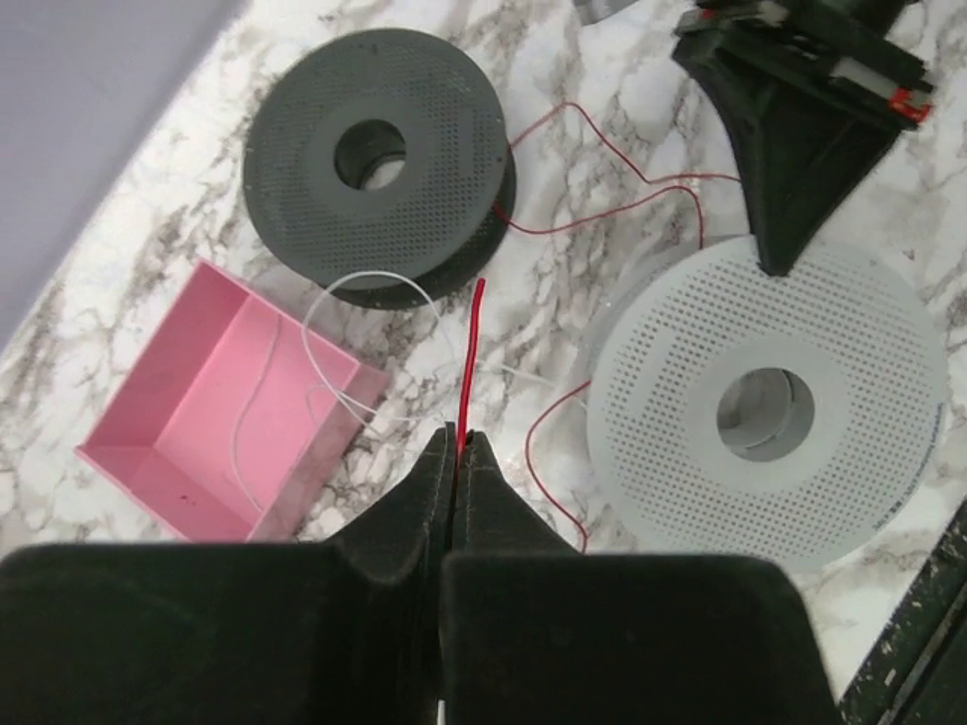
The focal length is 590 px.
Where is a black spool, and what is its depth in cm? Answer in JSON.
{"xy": [437, 136], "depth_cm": 41.7}
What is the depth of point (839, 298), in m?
0.315
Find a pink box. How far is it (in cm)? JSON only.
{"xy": [197, 408], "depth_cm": 48.7}
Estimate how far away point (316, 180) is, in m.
0.429
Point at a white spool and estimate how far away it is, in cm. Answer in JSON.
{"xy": [846, 349], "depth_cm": 32.2}
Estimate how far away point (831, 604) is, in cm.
39.5
